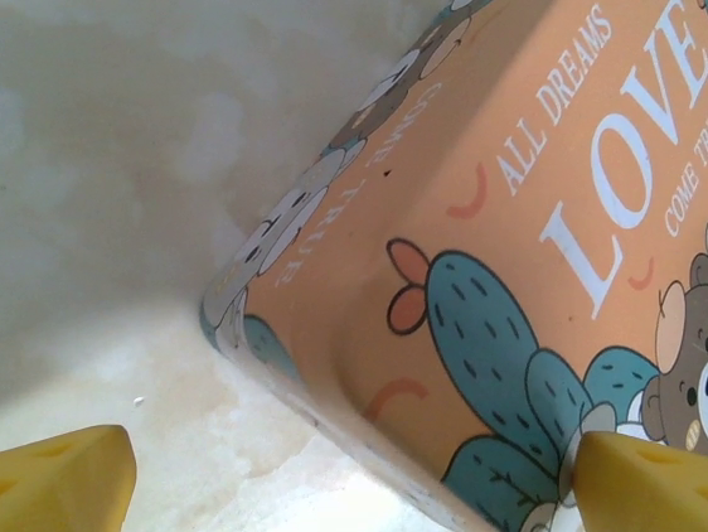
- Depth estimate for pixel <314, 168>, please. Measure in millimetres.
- About 136 mm.
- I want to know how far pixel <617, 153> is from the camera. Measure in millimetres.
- Estimated at 105 mm.
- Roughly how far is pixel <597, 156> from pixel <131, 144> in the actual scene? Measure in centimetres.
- 10.6 cm or so.
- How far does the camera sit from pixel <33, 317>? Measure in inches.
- Looks like 4.2 in.
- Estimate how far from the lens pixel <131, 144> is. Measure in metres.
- About 0.120 m from the camera.
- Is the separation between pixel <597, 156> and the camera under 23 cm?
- Yes
